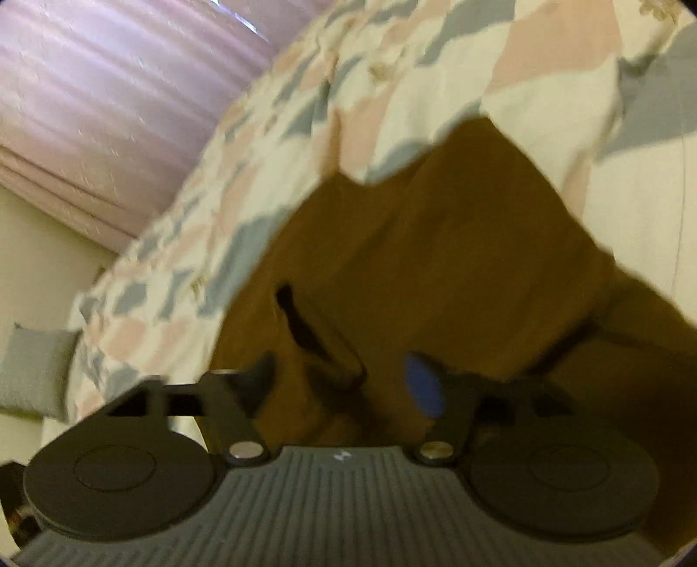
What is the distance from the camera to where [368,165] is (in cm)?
28.5

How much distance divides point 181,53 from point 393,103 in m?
1.460

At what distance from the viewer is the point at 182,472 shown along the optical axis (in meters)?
0.048

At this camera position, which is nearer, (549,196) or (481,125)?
(549,196)

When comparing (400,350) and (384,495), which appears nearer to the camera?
(384,495)

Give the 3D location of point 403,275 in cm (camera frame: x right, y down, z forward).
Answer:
(3.3, -0.5, 19.3)

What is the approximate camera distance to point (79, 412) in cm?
67.0

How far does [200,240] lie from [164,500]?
0.618 metres

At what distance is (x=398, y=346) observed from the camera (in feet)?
0.526

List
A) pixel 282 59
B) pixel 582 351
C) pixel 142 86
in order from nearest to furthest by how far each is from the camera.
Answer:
pixel 582 351 < pixel 282 59 < pixel 142 86

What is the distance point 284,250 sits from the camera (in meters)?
0.292

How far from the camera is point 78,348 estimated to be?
976 mm

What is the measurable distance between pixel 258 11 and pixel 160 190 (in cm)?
106.8

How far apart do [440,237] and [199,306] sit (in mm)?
391

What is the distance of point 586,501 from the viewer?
3.6 centimetres

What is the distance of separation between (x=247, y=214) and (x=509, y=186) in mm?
338

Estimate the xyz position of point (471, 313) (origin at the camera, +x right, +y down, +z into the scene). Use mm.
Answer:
(61, 14, 151)

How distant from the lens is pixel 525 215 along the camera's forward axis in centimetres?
15.2

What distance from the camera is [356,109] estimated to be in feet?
1.150

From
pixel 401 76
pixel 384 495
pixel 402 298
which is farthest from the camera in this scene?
pixel 401 76

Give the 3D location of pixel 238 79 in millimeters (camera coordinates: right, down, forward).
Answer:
(-521, -982, 1289)

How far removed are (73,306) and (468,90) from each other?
1.710 meters
